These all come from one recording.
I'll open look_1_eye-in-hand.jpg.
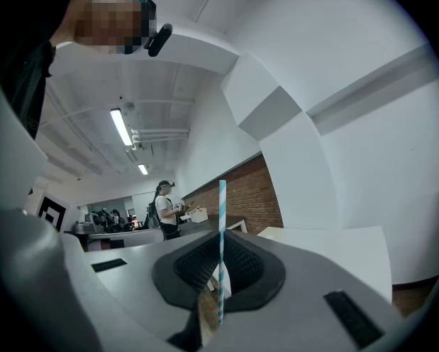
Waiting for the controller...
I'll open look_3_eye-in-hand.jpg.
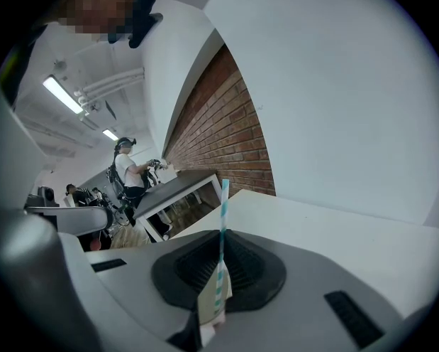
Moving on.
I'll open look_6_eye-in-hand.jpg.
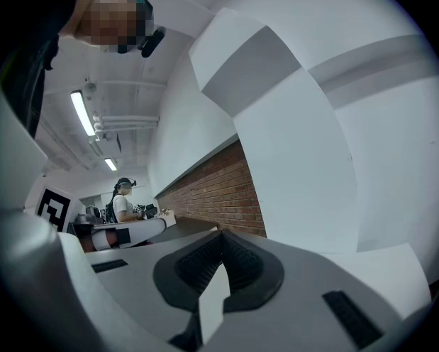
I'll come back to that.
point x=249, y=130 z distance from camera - 0.5 metres
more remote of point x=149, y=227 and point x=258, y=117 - point x=258, y=117
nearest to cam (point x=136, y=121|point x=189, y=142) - point x=189, y=142
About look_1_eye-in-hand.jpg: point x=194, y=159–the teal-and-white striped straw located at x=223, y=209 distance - 2.4 metres
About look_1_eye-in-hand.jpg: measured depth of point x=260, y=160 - 1.0 metres
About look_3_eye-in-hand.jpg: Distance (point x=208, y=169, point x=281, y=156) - 0.9 metres
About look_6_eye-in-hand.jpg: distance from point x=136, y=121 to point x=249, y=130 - 2.5 metres
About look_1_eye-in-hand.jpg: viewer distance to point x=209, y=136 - 1.6 metres
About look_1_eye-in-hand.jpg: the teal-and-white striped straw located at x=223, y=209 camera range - 0.1 metres
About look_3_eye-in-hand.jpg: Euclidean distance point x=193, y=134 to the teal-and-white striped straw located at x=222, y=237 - 1.1 metres
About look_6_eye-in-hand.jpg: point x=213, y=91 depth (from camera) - 0.4 metres
